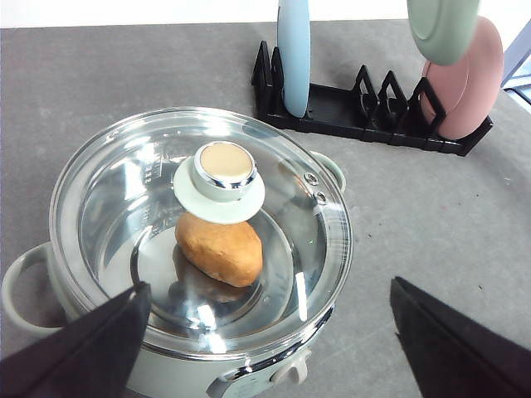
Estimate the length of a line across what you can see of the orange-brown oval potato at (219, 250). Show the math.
Real size ≈ 8.3 cm
Edges: (177, 244), (262, 257)
Size in pixels = √((262 − 177)² + (257 − 244)²) = 86 px
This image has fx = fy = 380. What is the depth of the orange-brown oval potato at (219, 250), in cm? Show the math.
Distance from the camera = focal length × real size / size in pixels = 380 × 8.3 / 86 = 36.7 cm
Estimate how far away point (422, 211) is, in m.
0.59
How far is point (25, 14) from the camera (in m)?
0.60
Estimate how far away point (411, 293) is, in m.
0.11
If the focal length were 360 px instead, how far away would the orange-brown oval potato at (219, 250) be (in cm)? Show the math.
Distance from the camera = focal length × real size / size in pixels = 360 × 8.3 / 86 = 34.7 cm
